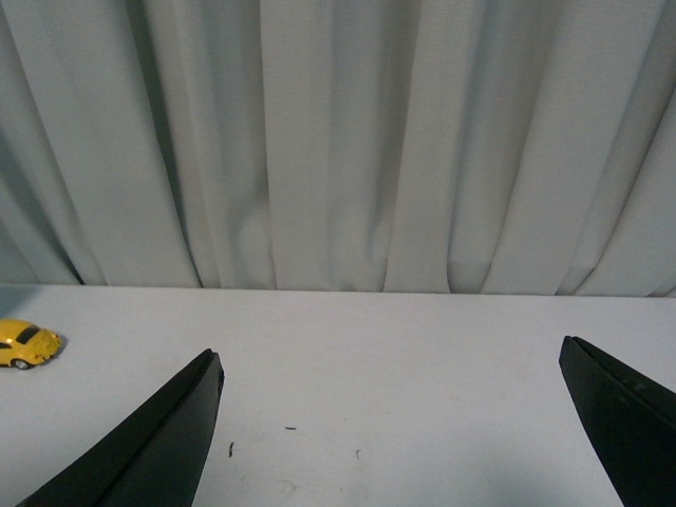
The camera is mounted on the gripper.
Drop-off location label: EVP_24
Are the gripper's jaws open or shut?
The gripper's jaws are open.
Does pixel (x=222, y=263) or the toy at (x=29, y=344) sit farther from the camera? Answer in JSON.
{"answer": "pixel (x=222, y=263)"}
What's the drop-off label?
EVP_24
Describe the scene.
A small yellow toy car sits at the left edge of a white surface that has a few dark marks on it. Pale curtains hang behind it, and two dark gripper fingers reach in from the lower left and right.
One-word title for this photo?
Tabletop
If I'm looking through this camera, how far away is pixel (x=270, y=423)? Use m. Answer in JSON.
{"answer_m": 0.390}
